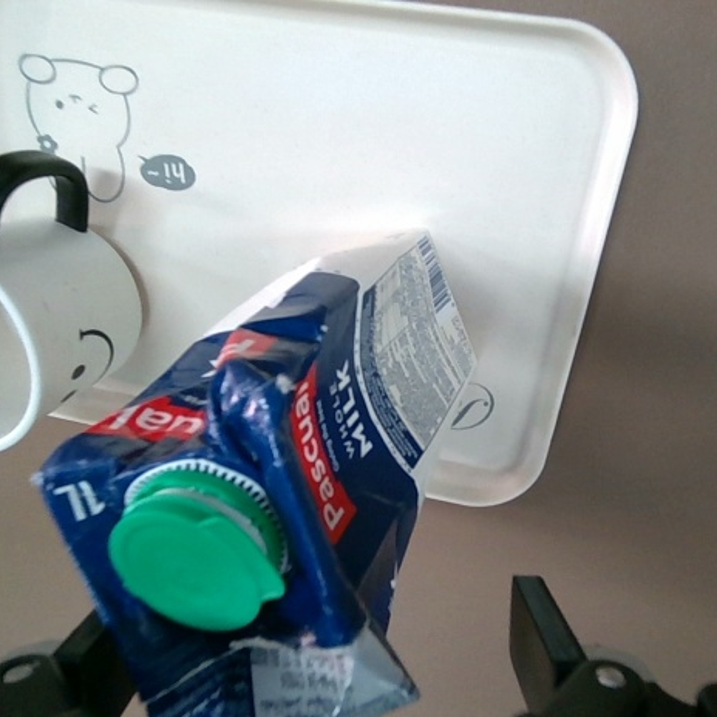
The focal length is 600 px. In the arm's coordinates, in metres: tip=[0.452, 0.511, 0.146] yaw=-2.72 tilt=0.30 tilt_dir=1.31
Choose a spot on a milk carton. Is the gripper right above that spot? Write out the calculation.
Milk carton: pixel (269, 495)
Going straight down, the gripper lands at: (413, 392)
Offset right in the picture ≈ -0.001 m
Offset up in the picture ≈ 0.053 m (measured parallel to the ground, though from here the point appears below the landing spot)
Picture right, in the arm's axes = (cos(yaw), sin(yaw)) = (cos(-2.72), sin(-2.72)) = (-0.912, -0.409)
Picture up, in the arm's axes = (-sin(yaw), cos(yaw)) = (0.409, -0.912)
Move = offset right * picture right + offset up * picture up = -0.001 * (-0.912, -0.409) + 0.053 * (0.409, -0.912) = (0.023, -0.048) m
Target = tip + move = (0.452, 0.511) + (0.023, -0.048) = (0.475, 0.463) m
Length of the move = sqrt(0.023^2 + (-0.048)^2) = 0.053 m
Lined up (within 0.02 m)? 0.053 >= 0.02, so no
